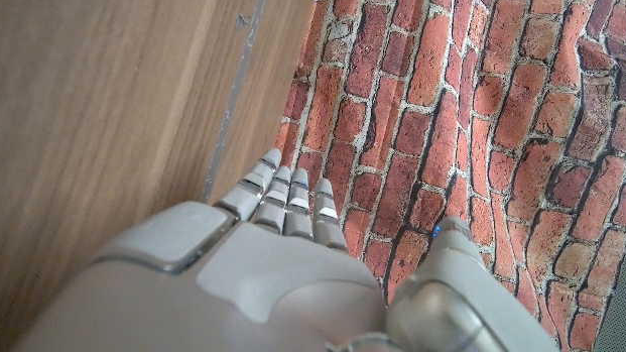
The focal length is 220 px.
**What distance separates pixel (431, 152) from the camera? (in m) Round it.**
0.47

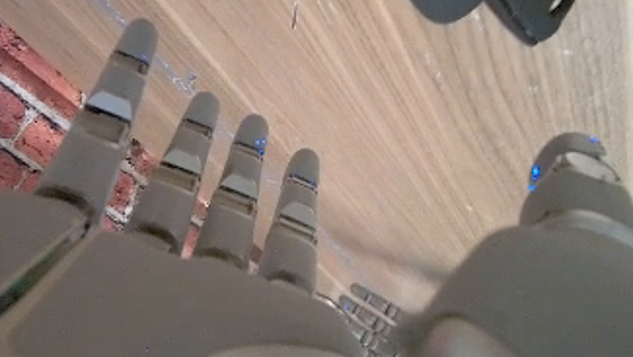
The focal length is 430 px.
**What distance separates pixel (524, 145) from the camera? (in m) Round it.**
0.29

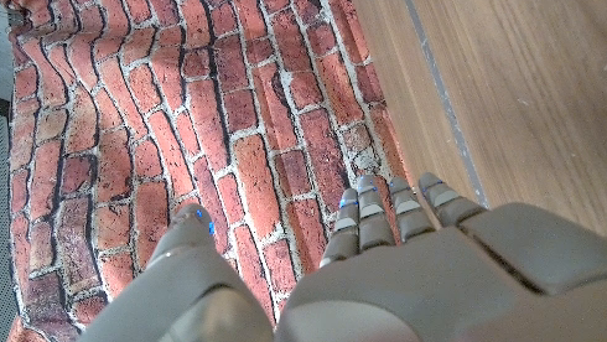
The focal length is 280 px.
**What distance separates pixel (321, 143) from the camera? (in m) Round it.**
0.53

